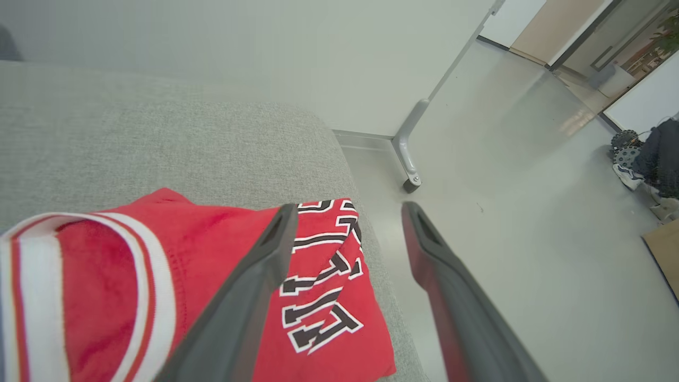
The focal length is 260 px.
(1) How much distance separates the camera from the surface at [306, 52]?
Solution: Roughly 24.3 in from the viewpoint.
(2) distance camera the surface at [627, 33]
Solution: Maybe 109.1 in.
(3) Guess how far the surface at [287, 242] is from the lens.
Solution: 3.7 in, roughly.
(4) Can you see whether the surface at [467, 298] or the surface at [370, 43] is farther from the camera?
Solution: The surface at [370, 43] is the farther one.
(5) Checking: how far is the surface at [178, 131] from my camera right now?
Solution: The camera is 10.1 in from the surface at [178, 131].
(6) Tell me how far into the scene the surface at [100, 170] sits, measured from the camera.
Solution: I'd say 8.0 in.
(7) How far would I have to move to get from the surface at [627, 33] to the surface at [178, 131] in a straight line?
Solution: They're about 180.7 in apart.
